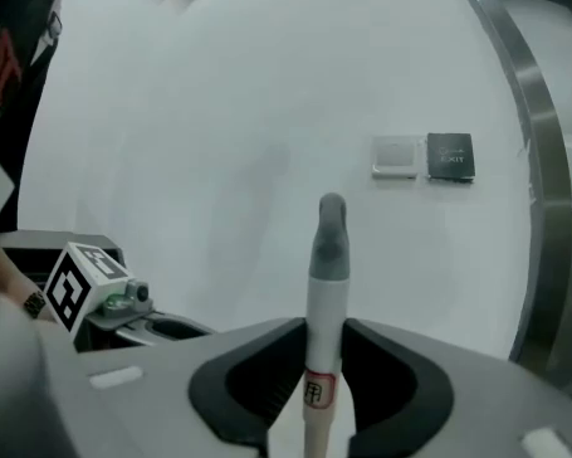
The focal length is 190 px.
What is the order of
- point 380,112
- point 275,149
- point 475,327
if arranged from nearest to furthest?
1. point 475,327
2. point 380,112
3. point 275,149

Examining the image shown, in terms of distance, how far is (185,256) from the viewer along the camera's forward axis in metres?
0.565

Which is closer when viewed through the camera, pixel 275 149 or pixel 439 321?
pixel 439 321

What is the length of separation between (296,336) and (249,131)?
0.497 meters

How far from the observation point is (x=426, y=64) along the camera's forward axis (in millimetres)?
250

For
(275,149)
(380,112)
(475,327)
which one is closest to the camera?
(475,327)

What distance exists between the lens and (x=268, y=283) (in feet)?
1.395

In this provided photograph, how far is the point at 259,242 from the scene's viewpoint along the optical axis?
439 mm

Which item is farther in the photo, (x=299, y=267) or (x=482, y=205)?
(x=299, y=267)

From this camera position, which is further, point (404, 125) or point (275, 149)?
point (275, 149)

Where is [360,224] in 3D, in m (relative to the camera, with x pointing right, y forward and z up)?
(0.136, 0.331, 0.008)

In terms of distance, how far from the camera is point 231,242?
1.565 feet

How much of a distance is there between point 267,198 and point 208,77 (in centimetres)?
56.2

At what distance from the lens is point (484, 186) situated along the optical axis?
20.7 centimetres

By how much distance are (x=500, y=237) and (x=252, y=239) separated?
50.2 cm

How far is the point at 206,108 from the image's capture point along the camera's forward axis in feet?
1.846

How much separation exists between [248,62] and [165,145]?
1.391ft

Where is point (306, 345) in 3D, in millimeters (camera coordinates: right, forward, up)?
(9, 99, -67)

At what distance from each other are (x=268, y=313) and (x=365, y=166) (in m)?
0.379

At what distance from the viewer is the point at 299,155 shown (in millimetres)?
398

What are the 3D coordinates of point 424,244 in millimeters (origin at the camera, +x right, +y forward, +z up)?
(233, 268, -29)

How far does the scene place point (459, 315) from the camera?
226mm

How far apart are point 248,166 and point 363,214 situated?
11.85 inches
